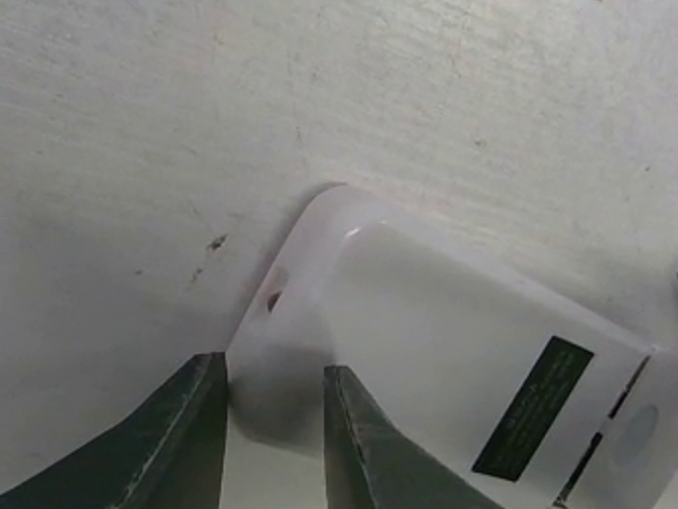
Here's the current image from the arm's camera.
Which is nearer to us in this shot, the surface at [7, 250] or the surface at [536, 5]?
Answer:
surface at [7, 250]
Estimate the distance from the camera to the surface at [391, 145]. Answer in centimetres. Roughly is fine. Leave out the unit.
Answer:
16
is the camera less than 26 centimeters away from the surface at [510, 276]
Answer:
Yes
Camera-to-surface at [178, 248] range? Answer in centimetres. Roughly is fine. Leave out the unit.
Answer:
15
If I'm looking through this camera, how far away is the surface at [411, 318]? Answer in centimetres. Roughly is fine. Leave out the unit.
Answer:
16
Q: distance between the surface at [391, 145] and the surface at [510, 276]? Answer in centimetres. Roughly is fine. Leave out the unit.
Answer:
4
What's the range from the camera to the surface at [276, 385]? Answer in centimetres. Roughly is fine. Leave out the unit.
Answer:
15
